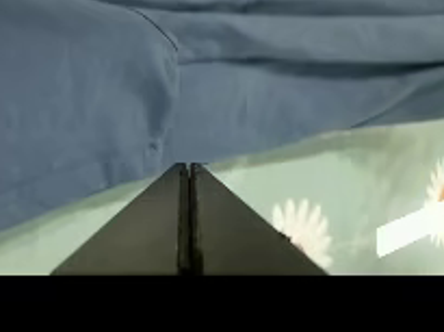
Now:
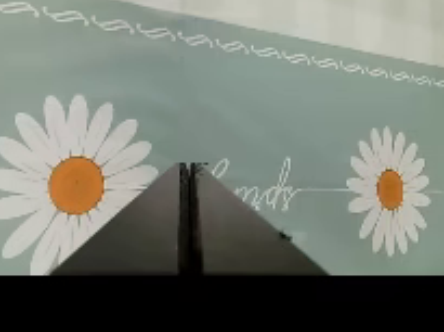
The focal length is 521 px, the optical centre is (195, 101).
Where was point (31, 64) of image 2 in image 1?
out of view
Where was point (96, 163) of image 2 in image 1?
out of view
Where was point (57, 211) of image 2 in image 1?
out of view
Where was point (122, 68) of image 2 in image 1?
out of view
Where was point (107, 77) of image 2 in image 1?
out of view
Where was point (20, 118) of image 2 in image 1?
out of view
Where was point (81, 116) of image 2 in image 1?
out of view
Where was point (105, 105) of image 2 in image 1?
out of view
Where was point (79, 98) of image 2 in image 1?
out of view
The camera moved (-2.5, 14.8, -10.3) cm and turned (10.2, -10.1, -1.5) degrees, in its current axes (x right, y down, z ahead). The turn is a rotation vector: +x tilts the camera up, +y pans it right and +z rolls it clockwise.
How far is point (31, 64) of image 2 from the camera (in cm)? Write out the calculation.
In image 1: out of view, so can't triangulate
Depth ≈ 34.1 cm
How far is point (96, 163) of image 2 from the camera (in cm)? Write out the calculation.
In image 1: out of view, so can't triangulate
Depth ≈ 35.6 cm
